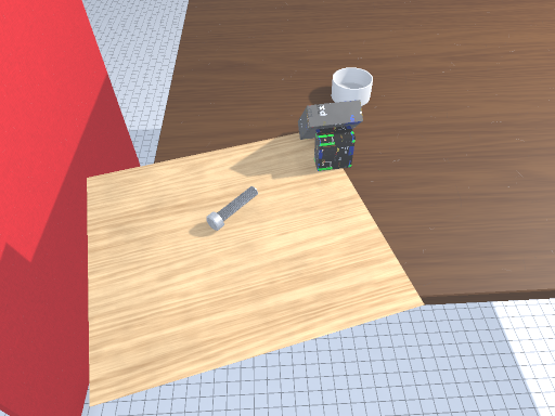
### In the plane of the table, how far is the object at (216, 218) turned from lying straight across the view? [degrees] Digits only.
48

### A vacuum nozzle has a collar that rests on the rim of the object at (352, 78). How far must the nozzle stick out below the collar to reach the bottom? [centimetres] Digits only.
3.8

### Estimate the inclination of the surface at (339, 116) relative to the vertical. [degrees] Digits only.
49

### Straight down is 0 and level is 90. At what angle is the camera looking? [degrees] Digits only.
42

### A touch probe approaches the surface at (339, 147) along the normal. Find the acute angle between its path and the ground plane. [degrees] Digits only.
0

